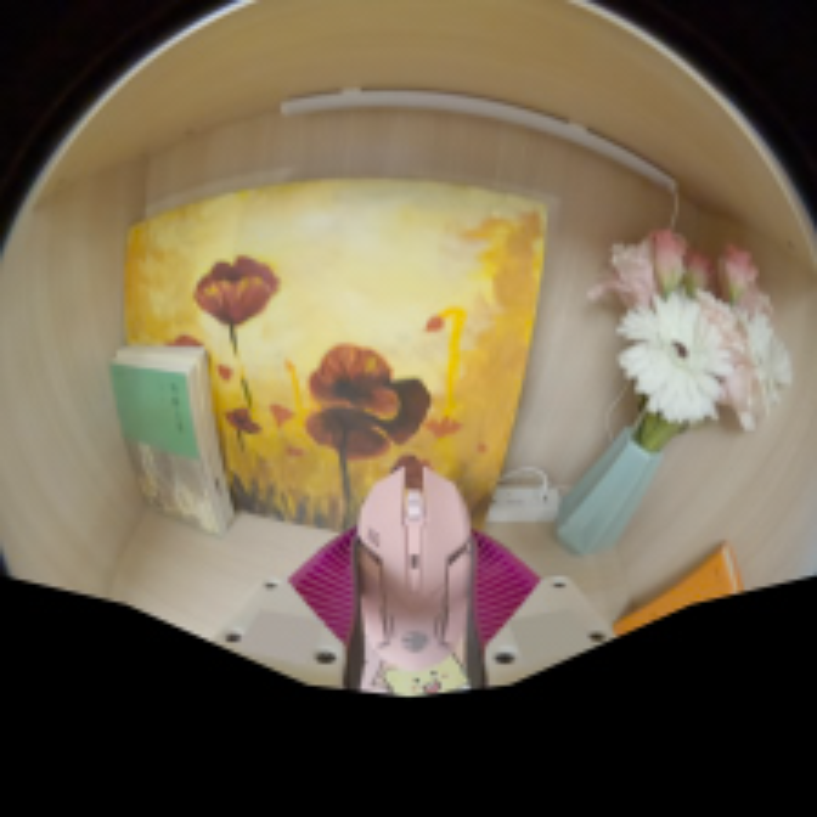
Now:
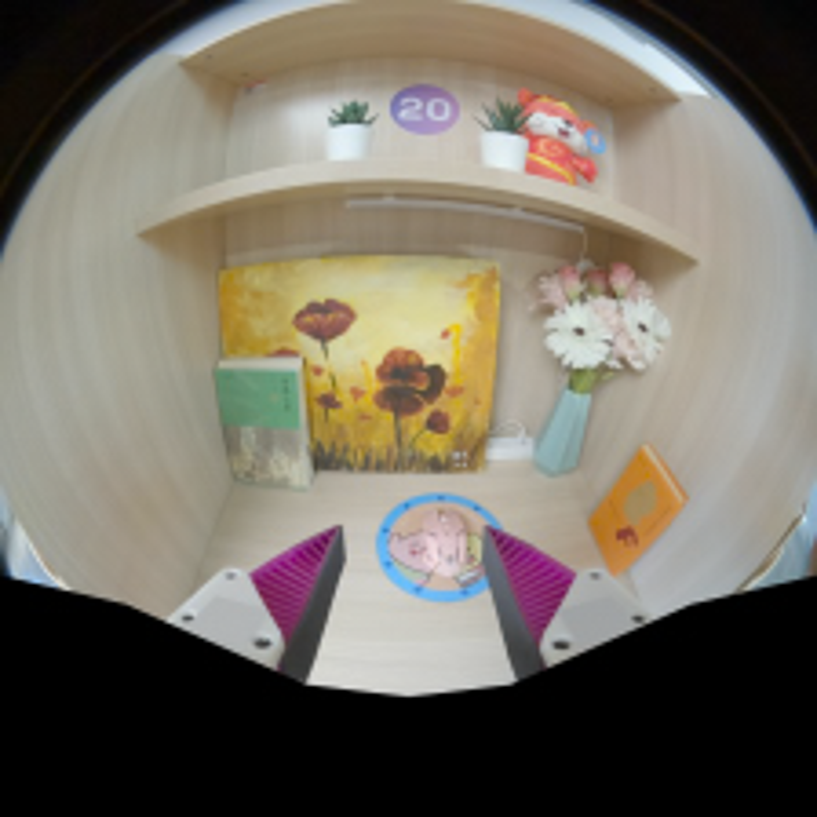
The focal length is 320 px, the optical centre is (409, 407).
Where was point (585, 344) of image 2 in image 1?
[691, 377]
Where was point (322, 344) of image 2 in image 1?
[231, 331]
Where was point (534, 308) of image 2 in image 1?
[597, 295]
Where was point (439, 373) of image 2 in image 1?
[418, 395]
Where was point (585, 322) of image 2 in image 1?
[688, 336]
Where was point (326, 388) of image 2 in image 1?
[238, 400]
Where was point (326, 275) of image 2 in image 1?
[241, 217]
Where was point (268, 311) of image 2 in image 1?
[168, 279]
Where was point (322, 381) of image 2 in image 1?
[233, 389]
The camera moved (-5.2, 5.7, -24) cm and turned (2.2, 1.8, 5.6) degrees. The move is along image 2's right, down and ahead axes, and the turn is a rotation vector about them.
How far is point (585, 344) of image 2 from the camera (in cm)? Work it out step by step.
In image 1: (691, 377)
Lens distortion: too large to triangulate
Depth by eye ≈ 42.4 cm
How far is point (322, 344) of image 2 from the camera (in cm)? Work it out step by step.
In image 1: (231, 331)
Lens distortion: too large to triangulate
Depth by eye ≈ 52.2 cm
